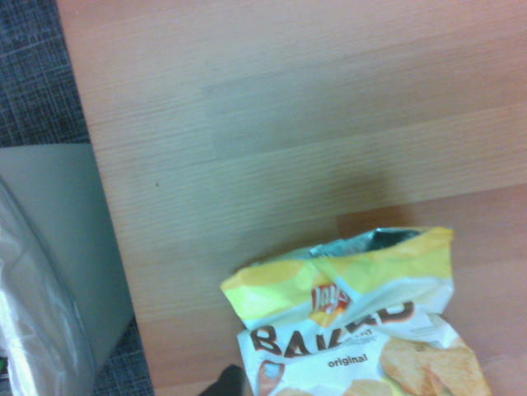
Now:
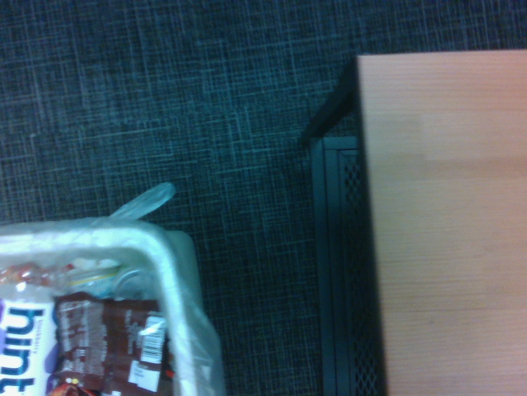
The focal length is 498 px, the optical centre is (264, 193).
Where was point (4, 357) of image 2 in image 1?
out of view
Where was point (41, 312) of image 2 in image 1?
out of view
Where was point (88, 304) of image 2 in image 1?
out of view
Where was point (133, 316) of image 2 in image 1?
out of view
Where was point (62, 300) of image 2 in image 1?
out of view
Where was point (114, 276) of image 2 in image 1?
out of view
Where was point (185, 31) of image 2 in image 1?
out of view
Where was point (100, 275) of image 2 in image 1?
out of view
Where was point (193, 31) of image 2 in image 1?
out of view
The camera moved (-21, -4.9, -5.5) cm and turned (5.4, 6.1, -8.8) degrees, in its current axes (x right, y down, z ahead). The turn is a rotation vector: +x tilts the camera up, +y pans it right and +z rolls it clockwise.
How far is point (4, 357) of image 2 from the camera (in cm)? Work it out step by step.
In image 1: out of view, so can't triangulate
Estimated depth ≈ 41.6 cm
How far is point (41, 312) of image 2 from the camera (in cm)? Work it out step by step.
In image 1: out of view, so can't triangulate
Estimated depth ≈ 43.0 cm
